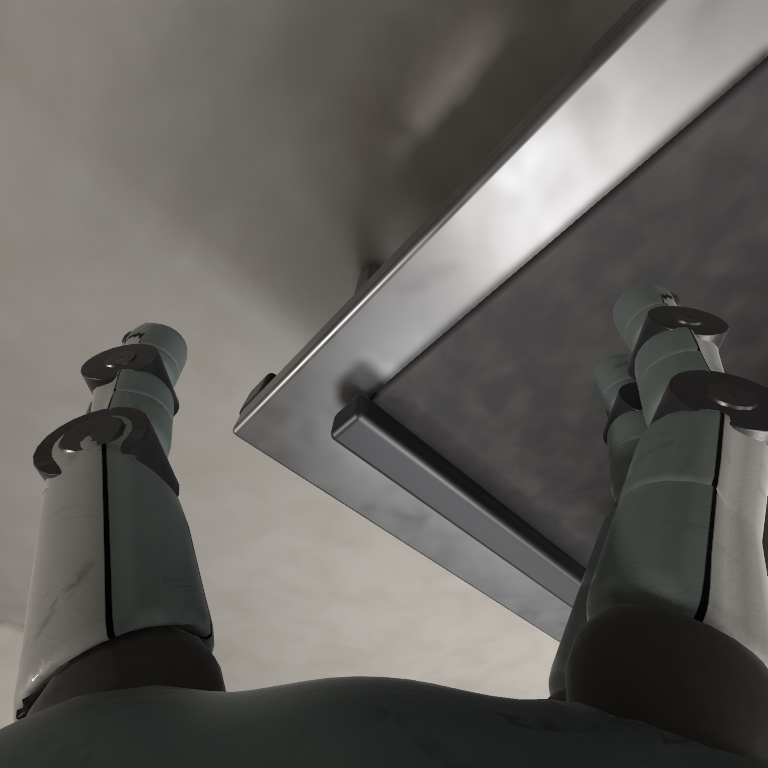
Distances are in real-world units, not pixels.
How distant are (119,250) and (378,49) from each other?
1011mm

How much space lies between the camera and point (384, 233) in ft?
4.181

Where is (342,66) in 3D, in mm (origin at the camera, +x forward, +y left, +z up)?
(1048, 108, 830)

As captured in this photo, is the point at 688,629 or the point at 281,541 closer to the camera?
the point at 688,629

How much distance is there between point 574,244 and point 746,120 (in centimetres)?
16.1

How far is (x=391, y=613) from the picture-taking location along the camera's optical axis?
254.8cm

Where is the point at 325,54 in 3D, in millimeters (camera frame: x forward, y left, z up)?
(1036, 151, 851)

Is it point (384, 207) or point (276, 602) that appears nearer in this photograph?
point (384, 207)

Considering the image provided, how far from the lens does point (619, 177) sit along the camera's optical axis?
1.282ft

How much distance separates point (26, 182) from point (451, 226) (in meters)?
1.497

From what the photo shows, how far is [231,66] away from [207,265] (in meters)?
0.563

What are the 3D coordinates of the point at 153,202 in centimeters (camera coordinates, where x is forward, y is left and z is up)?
(125.2, 71.9, 56.6)

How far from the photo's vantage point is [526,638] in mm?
2652

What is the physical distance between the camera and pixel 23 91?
1.107 m

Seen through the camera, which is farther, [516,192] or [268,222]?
[268,222]

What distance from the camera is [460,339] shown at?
47.7 centimetres

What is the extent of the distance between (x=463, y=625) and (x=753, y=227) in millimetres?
2791

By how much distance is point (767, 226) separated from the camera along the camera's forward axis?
15.58 inches

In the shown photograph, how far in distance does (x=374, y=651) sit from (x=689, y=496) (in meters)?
3.368

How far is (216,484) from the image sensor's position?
1952 millimetres

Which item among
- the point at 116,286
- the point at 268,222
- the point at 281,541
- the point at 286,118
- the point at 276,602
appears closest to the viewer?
the point at 286,118

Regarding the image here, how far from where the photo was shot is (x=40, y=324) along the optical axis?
4.941 ft

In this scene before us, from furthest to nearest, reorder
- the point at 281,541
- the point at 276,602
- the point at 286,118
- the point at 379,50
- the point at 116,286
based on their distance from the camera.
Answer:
1. the point at 276,602
2. the point at 281,541
3. the point at 116,286
4. the point at 286,118
5. the point at 379,50
